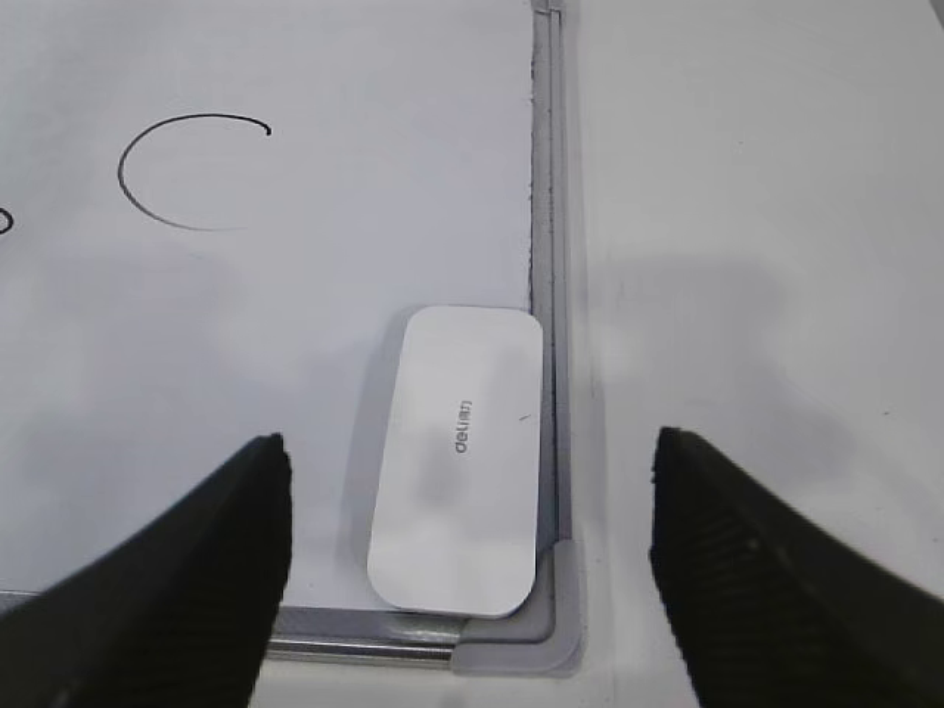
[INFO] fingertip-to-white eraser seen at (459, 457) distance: 16.1 centimeters
